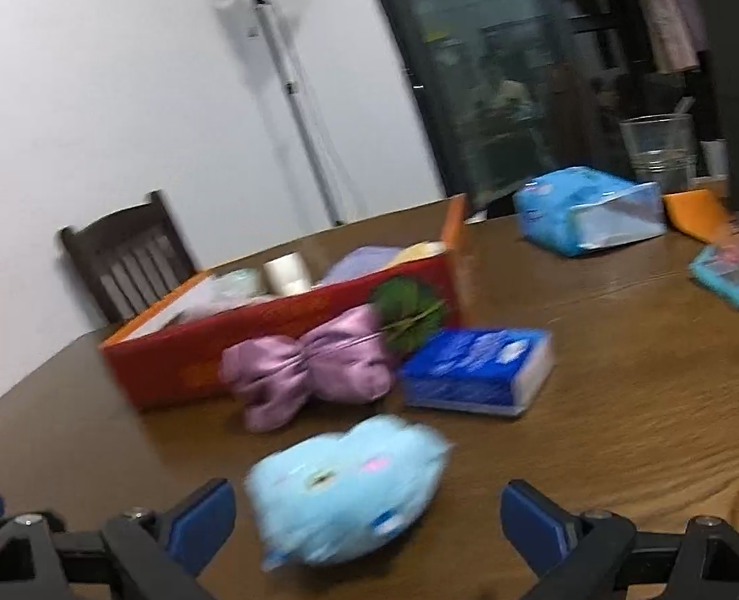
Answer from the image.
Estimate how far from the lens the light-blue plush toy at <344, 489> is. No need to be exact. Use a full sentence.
Seen from the camera, the light-blue plush toy at <344, 489> lies at a depth of 181 mm.
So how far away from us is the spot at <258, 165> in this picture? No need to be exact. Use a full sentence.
The distance between the camera and the spot at <258, 165> comes out to 1900 mm.
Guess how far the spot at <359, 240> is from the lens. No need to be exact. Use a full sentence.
The range from the camera to the spot at <359, 240> is 566 mm.
